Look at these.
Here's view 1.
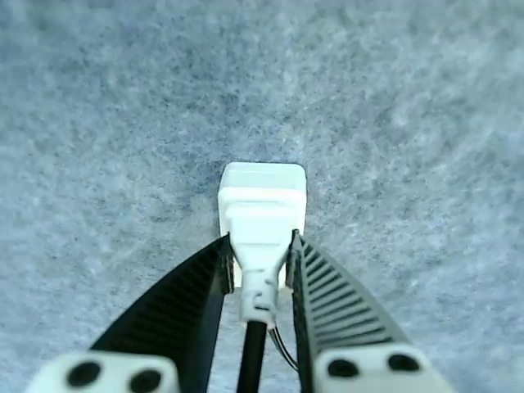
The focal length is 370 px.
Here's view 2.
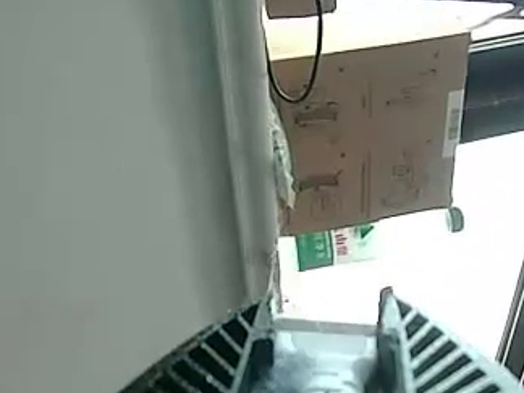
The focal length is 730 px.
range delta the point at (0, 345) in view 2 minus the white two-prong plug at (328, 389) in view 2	53.6 cm
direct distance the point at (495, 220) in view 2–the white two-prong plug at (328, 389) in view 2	132.9 cm
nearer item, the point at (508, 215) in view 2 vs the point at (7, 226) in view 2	The point at (7, 226) in view 2
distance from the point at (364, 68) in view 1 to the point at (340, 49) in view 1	0.9 cm
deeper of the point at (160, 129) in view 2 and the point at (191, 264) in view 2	The point at (191, 264) in view 2
